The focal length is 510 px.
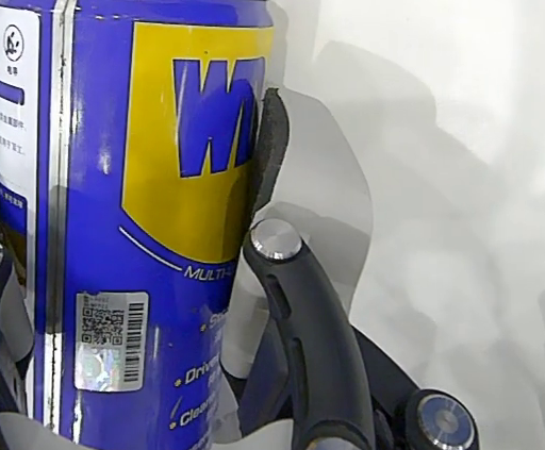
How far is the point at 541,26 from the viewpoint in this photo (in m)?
0.118

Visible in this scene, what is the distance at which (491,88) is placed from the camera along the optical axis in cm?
12.7

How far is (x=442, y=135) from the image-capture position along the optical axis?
13.7 cm

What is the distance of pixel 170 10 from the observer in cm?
8.4

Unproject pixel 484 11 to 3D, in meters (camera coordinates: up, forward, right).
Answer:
(0.048, 0.121, 0.048)

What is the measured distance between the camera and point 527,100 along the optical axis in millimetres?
125

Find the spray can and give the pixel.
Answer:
(132, 84)

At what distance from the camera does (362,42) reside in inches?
5.34

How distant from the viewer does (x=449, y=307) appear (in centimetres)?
15.3

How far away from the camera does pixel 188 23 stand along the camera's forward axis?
8.7cm

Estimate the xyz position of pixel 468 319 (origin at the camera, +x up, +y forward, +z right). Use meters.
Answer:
(-0.025, 0.152, 0.049)
